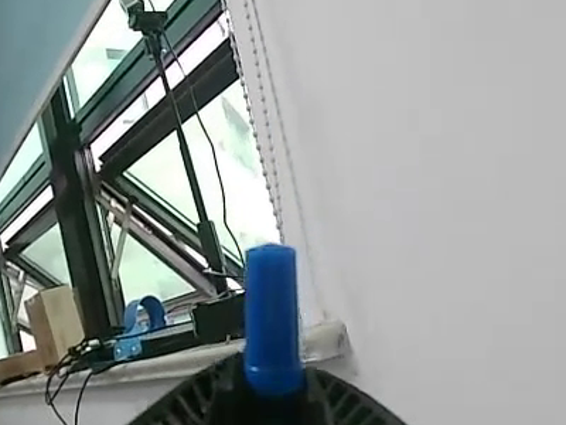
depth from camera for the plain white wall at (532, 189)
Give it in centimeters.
45.4 cm
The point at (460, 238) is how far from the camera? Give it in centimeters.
50.6 cm
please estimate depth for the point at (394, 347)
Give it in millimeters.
574 mm
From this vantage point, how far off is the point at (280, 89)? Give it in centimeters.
64.0 cm
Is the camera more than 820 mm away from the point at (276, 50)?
no
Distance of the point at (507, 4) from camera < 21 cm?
no
